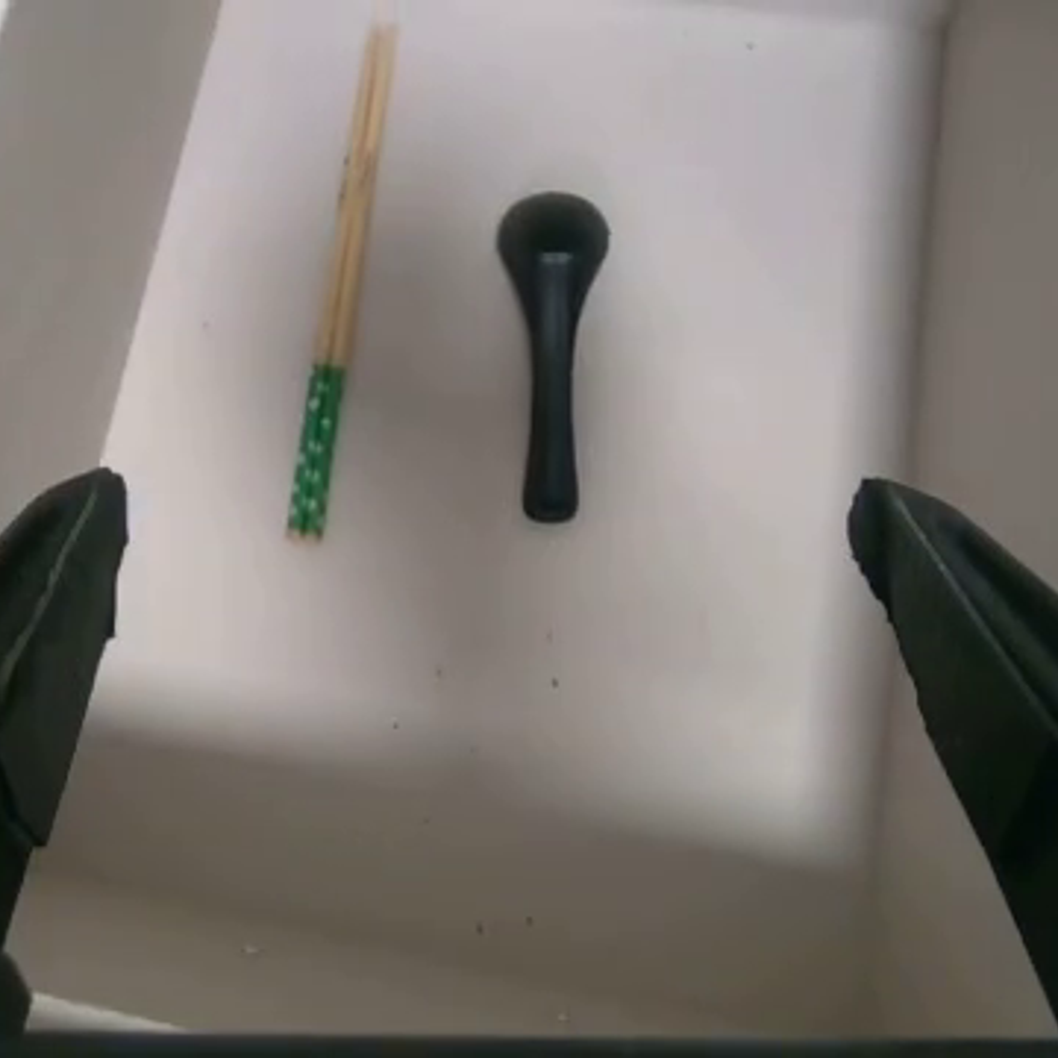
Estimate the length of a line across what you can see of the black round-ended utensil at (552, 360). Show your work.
Actual size: about 13.2 cm
Opposite edges: (552, 192), (552, 521)
Apparent size = 521 - 192 = 329 px
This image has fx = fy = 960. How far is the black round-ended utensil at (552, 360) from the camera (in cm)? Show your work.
Distance from the camera = focal length * actual size / apparent size = 960 * 13.2 / 329 = 38.5 cm
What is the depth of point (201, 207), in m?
0.405
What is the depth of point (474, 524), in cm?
37.8
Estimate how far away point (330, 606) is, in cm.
37.6
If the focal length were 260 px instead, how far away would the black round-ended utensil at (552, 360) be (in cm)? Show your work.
Distance from the camera = focal length * actual size / apparent size = 260 * 13.2 / 329 = 10.4 cm
